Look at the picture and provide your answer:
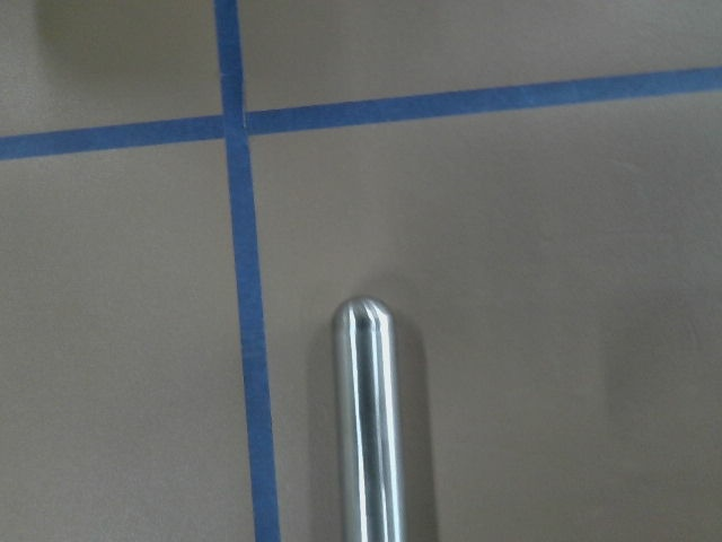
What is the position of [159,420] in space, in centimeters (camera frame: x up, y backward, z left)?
(-5.8, -20.8, 8.0)

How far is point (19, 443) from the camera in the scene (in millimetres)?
209

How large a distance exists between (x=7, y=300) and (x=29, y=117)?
0.249 ft

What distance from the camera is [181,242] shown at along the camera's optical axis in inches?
8.33

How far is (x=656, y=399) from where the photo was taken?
0.665 ft

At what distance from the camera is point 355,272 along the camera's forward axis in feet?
0.685

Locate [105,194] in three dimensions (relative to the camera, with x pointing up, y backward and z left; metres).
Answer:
(0.032, -0.213, 0.104)

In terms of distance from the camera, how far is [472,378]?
20.5 cm

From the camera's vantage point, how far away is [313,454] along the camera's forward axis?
0.205 m

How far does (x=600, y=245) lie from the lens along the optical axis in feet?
0.677

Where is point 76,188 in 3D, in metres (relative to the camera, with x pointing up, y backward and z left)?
(0.035, -0.214, 0.116)

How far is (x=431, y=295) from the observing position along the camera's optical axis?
0.207 meters

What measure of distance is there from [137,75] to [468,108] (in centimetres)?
13.6

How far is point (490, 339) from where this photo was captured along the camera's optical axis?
0.675 ft

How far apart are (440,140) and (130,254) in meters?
0.133

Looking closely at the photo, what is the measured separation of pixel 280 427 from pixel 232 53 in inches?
5.99

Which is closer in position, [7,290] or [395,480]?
[395,480]

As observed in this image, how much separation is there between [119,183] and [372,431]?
0.463ft
